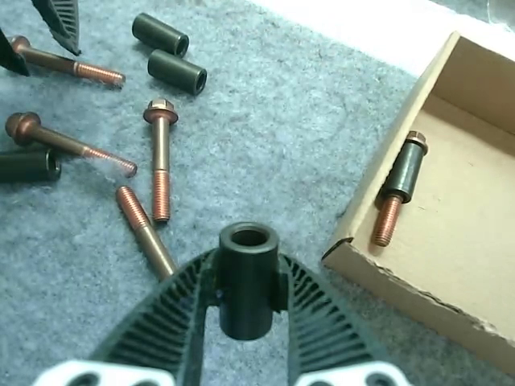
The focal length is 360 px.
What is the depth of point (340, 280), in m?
0.203
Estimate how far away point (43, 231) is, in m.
0.198
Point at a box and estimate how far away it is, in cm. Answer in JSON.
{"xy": [484, 264], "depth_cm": 21.3}
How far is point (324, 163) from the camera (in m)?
0.230
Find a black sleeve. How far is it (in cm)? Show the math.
Position in the image: (246, 281)
Edge pixels: (247, 222), (247, 339)
Apparent span = 339 - 222 = 117 px
Physical span ≈ 3.8 cm
Distance = focal length * physical span / apparent span = 360 * 3.8 / 117 = 11.7 cm
